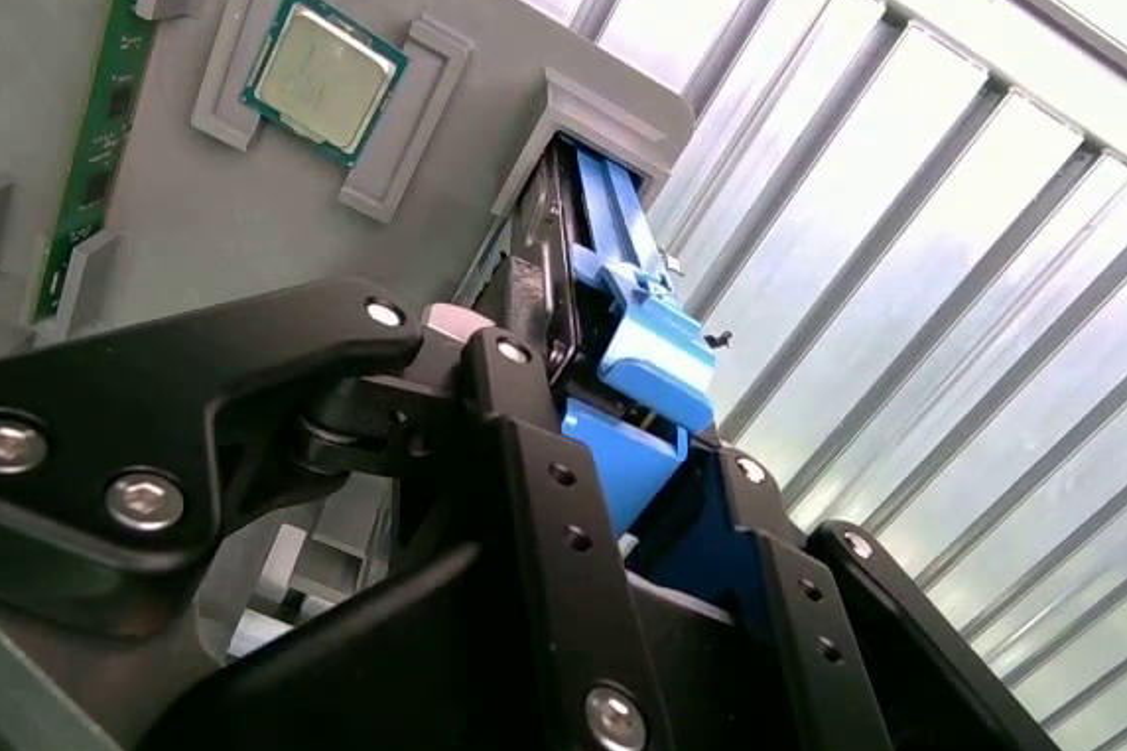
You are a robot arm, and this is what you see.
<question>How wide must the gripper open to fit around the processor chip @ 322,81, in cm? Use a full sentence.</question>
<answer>The width of the processor chip @ 322,81 is 3.6cm.</answer>
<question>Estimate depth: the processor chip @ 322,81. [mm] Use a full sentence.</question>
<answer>The processor chip @ 322,81 has a depth from the camera of 222mm.</answer>
